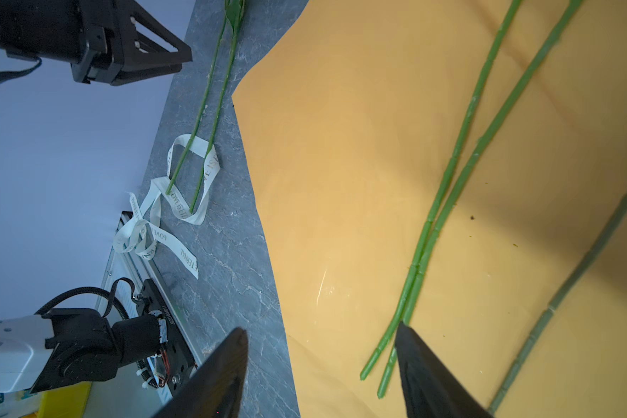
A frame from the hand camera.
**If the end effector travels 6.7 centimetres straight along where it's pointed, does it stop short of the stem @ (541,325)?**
no

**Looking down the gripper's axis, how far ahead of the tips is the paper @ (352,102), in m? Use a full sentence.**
The axial distance from the jaws to the paper @ (352,102) is 0.196 metres.

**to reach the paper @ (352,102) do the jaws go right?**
yes

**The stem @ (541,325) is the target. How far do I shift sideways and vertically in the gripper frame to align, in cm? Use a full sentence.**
Aligning the claw with the stem @ (541,325) in the gripper's own frame takes 13.9 centimetres to the right and 4.3 centimetres down.

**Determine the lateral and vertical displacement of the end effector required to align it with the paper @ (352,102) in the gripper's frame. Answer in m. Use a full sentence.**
Aligning the claw with the paper @ (352,102) in the gripper's own frame takes 0.034 metres to the right and 0.066 metres up.

